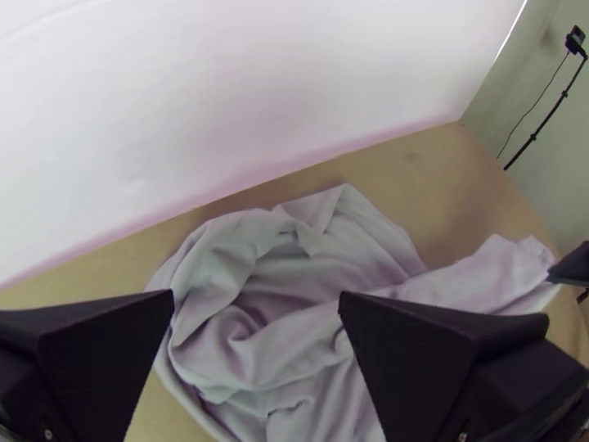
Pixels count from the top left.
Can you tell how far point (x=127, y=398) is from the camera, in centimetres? around 6.0 cm
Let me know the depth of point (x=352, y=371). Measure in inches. around 8.9 in
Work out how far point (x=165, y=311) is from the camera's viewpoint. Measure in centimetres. around 9.2 cm
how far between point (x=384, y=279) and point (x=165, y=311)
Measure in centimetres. around 25.0 cm
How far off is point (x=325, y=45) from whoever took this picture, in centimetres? around 22.7 cm
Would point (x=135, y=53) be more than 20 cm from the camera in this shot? no
